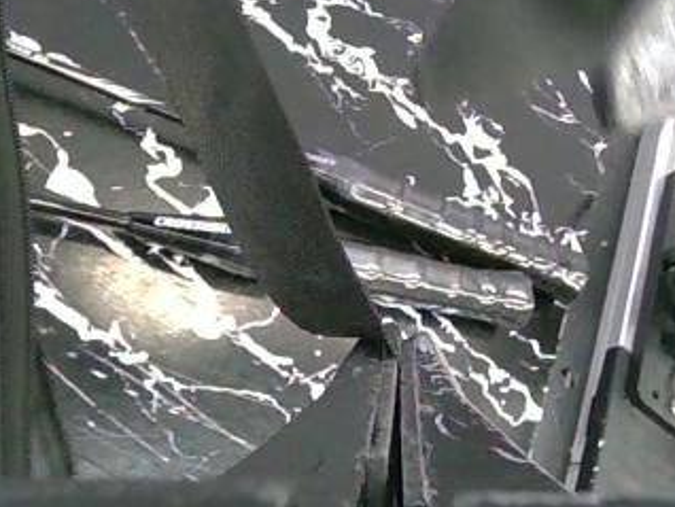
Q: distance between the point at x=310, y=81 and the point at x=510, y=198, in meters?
0.139 meters
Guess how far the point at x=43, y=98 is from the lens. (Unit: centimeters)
34.9 centimeters
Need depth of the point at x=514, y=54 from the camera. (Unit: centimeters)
20.7 centimeters
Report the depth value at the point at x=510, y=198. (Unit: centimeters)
48.4 centimeters
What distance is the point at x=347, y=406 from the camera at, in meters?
0.106 meters
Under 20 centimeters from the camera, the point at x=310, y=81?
No
